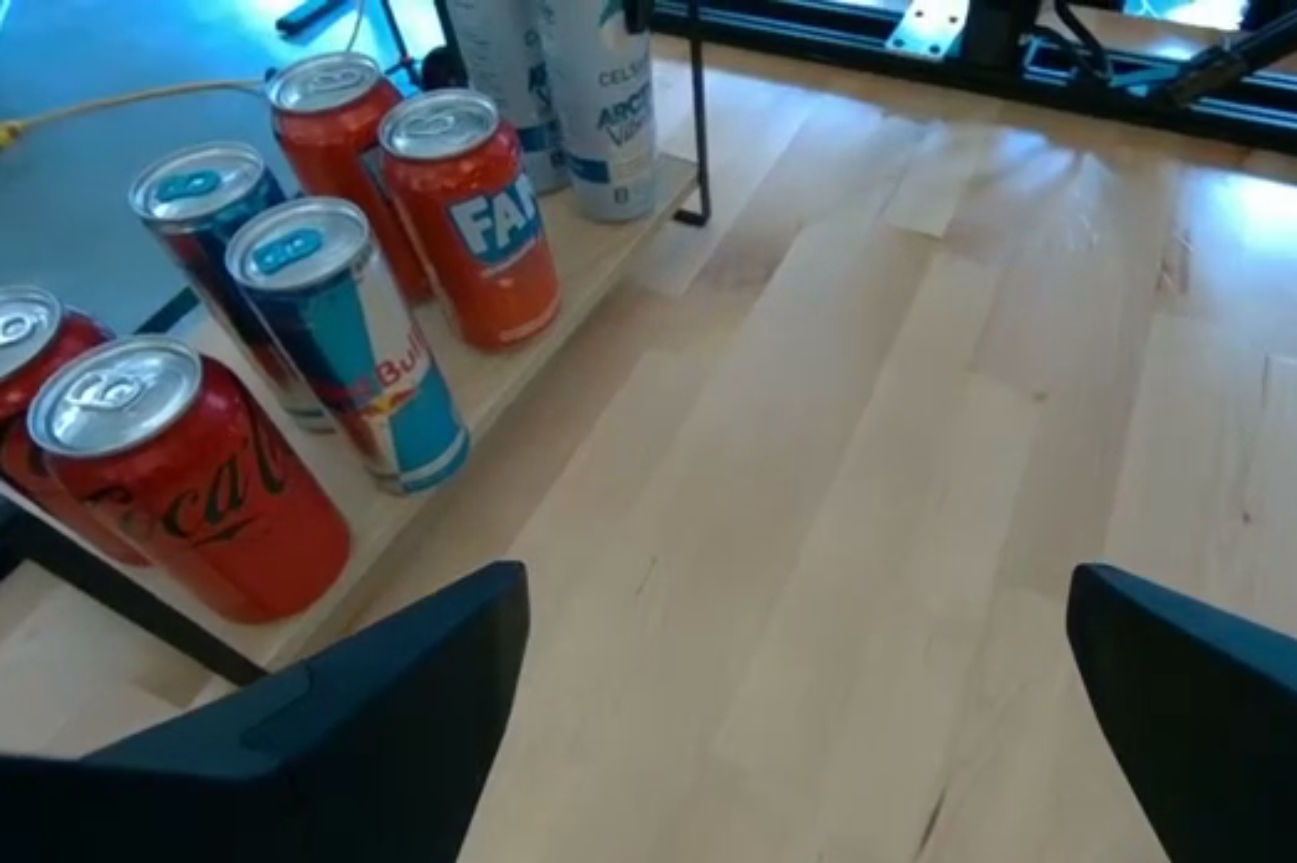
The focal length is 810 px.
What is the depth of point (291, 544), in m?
0.325
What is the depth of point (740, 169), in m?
0.611
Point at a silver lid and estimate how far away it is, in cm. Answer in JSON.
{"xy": [122, 393], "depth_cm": 26.9}
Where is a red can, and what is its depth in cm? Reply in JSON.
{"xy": [172, 457], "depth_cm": 26.6}
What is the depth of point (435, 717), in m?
0.080
